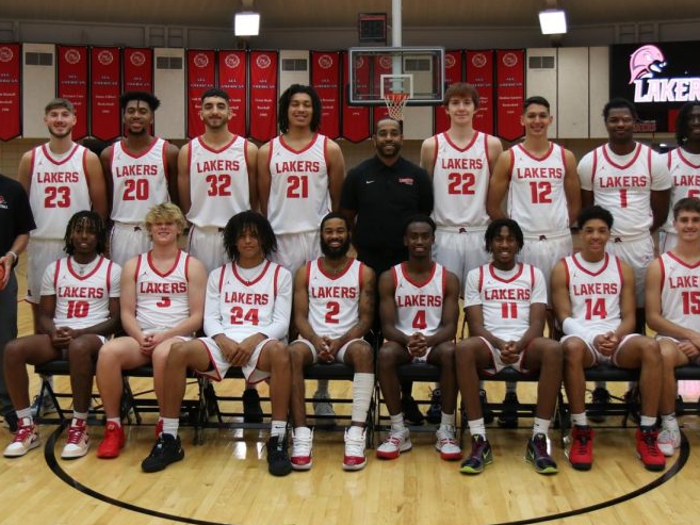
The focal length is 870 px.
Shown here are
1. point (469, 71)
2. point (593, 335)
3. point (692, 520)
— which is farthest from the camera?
point (469, 71)

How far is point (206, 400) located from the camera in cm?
515

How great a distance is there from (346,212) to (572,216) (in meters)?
1.36

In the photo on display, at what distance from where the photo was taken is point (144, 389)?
6.19 m

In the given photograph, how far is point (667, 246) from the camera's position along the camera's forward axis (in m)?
5.59

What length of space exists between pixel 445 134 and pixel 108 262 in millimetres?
2113

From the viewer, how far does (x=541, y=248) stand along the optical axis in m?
5.12

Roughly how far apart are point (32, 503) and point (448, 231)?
2.61m

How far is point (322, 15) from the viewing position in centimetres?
1733

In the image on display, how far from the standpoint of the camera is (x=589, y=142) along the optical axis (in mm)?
17685

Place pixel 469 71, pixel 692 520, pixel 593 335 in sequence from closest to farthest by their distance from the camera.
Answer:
pixel 692 520, pixel 593 335, pixel 469 71

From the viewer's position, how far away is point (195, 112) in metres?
17.2

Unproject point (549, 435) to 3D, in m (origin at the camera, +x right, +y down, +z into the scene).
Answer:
(1.10, 0.95, 4.86)

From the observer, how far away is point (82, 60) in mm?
16765

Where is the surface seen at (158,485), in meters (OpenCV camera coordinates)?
(-0.90, 1.04, 4.26)

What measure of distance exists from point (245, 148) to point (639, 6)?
1376cm

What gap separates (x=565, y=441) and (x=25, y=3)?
49.3 feet

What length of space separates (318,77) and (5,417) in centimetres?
1327

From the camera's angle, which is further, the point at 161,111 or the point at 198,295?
the point at 161,111

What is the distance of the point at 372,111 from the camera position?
1706cm

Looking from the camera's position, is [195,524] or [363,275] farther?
[363,275]

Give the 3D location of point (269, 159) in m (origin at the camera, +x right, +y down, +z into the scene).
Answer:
(-0.47, -0.61, 5.13)

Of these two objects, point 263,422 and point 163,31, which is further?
point 163,31
